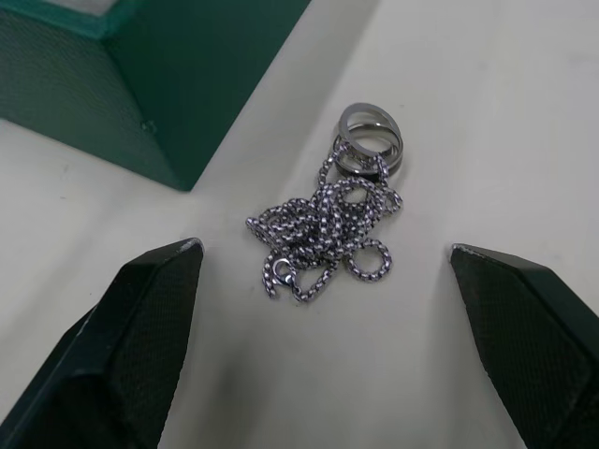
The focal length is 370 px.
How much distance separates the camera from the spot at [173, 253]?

Approximately 8.5 centimeters.

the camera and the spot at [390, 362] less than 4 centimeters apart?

No.

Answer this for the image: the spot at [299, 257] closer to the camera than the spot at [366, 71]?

Yes.

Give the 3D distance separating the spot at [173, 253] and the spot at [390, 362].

Approximately 6.0 centimeters.

